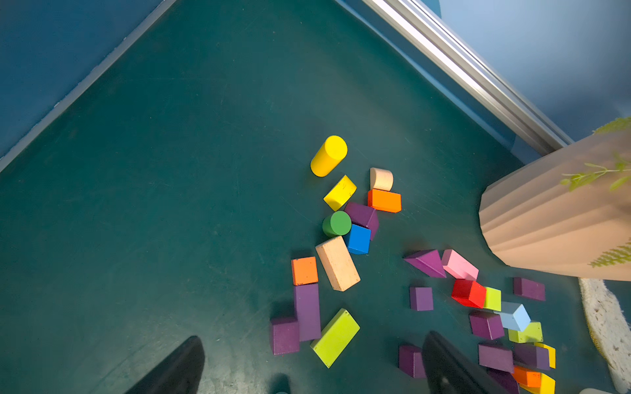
**Question:** Someone wants to drag the purple cube near 410,360 to the purple brick near 305,293. Do they drag it right or left in the picture?
**Answer:** left

**Question:** Toward the purple cube near 410,360, does the purple brick near 305,293 need to move up or down in the image?
**Answer:** down

**Question:** If the robot picked up the purple cube near 410,360, which way would it have to carry it in the image to reach the green cylinder, down or up?
**Answer:** up

**Question:** In image coordinates, must the blue cube near 358,238 move up or down to reach the purple cube near 410,360?
**Answer:** down

**Question:** Is the purple brick near 305,293 thinner than 7 cm across? True or false?
**Answer:** true

**Question:** In this gripper camera view, is the blue cube near 358,238 narrow enough to fit between fingers that open to 2 cm? True or false?
**Answer:** false

